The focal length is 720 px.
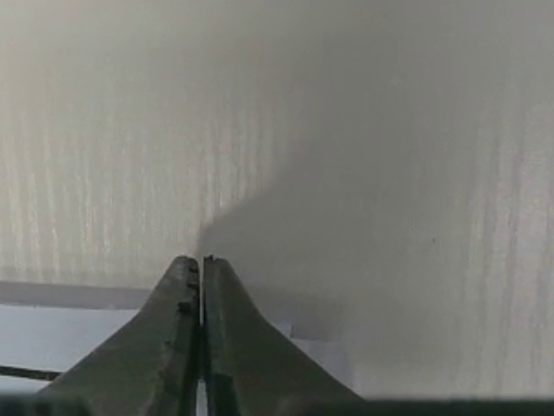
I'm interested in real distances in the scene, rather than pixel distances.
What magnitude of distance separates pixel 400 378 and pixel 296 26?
0.076m

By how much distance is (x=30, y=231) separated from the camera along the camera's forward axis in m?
0.163

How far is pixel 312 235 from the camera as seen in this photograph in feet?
0.495

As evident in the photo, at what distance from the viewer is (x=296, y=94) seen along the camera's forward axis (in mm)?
145

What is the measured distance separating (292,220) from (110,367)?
0.230ft

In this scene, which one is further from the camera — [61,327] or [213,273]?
[61,327]

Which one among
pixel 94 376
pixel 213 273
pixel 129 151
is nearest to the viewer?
pixel 94 376

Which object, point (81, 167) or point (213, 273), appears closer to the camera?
point (213, 273)

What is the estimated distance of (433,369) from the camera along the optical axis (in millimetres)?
152

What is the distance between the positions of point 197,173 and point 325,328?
0.141ft

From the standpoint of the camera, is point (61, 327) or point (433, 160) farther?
point (61, 327)

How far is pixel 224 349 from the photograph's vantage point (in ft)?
0.313

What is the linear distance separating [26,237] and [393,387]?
8.9cm

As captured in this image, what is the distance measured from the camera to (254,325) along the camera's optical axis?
10.5 cm

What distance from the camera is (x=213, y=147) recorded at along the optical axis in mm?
150

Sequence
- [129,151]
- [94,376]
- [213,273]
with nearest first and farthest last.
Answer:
[94,376] → [213,273] → [129,151]

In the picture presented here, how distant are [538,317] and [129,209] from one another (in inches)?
3.44

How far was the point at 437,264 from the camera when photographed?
0.484 ft

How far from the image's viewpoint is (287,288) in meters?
0.154

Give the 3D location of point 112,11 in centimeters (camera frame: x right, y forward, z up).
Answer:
(-3.5, 14.8, 4.2)

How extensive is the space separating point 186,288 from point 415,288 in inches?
2.02

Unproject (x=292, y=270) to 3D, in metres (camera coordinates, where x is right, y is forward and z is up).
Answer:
(0.003, 0.153, -0.013)

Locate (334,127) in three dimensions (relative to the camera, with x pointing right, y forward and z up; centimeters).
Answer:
(1.1, 14.5, 1.6)
